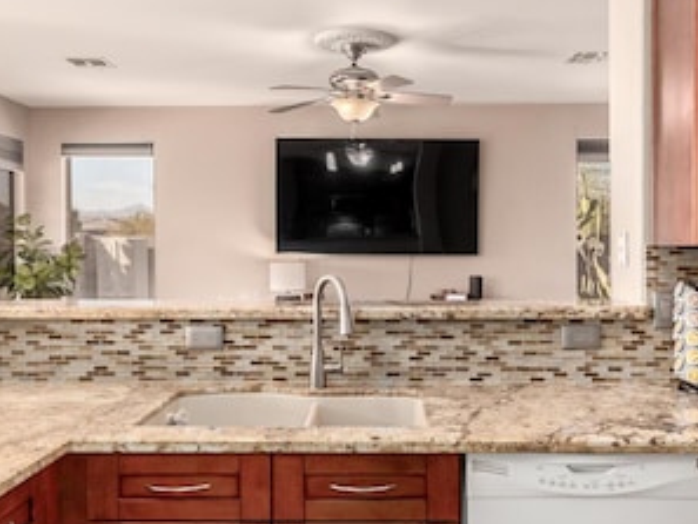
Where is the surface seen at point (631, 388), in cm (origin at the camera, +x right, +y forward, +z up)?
(78, 207, -35)

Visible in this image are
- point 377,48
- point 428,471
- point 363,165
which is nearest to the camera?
point 428,471

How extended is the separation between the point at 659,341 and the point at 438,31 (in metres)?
2.39

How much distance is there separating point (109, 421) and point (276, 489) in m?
0.44

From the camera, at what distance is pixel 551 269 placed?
6.09 meters

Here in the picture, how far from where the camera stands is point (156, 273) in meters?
6.26

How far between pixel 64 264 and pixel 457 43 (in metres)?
3.20

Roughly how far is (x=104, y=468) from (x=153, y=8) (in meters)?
2.63

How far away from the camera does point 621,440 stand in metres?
1.60

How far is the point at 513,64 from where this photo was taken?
4734 millimetres

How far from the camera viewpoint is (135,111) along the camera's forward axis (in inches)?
244

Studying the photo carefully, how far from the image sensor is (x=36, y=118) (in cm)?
624

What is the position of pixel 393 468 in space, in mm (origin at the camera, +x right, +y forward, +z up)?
(98, 1643, -446)

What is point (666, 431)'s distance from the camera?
5.38 ft

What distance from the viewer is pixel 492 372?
2.19 meters

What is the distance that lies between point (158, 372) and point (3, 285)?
387 cm

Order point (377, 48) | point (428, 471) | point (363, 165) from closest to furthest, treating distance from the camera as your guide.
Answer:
point (428, 471) → point (377, 48) → point (363, 165)

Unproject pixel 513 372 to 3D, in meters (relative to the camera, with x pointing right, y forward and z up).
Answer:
(0.47, 2.17, -0.32)

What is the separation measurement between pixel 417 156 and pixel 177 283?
86.6 inches

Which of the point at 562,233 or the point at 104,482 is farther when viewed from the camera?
the point at 562,233

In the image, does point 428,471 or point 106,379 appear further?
point 106,379

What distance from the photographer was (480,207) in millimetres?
6079

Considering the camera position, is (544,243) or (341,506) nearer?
(341,506)
